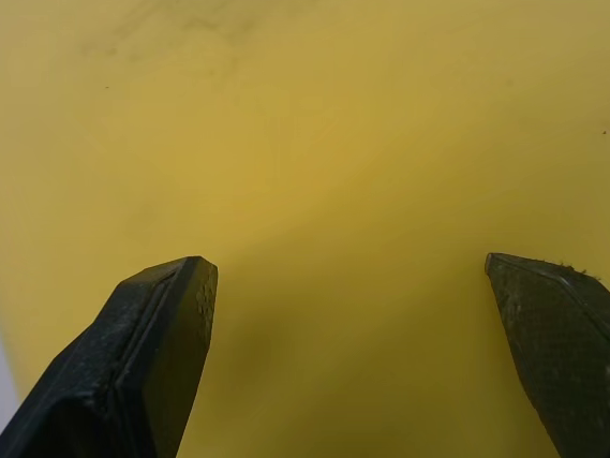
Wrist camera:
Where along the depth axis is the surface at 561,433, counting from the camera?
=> 7.0 centimetres.
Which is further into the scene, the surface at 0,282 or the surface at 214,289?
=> The surface at 0,282.
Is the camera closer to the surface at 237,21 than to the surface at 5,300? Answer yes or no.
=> No.
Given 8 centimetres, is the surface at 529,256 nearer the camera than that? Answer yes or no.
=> No.
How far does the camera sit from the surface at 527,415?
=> 8.3 centimetres.
